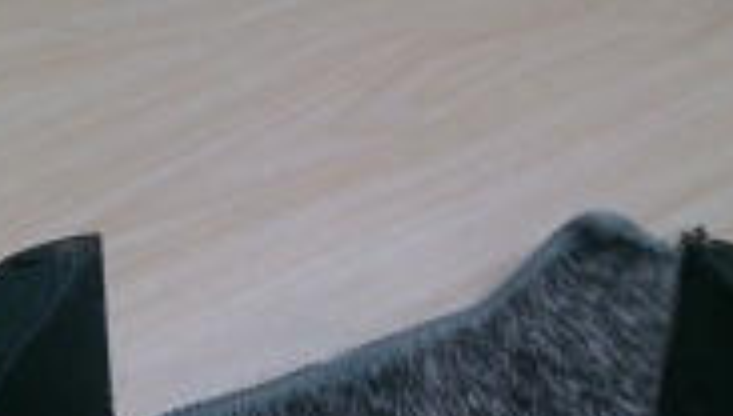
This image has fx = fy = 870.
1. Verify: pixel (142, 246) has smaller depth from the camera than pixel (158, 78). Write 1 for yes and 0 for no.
1
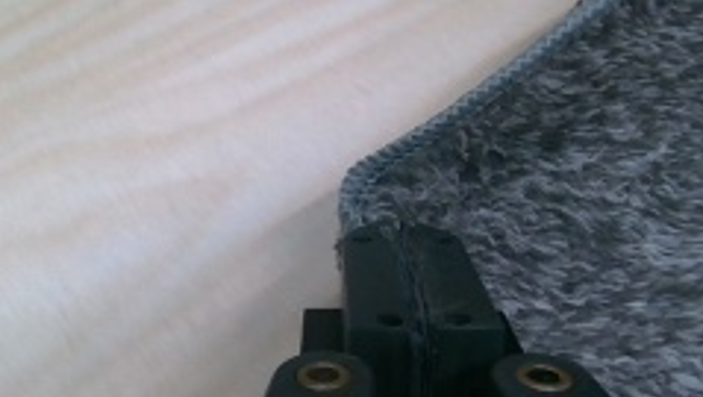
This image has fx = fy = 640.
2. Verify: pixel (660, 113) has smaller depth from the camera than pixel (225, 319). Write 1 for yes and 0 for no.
0
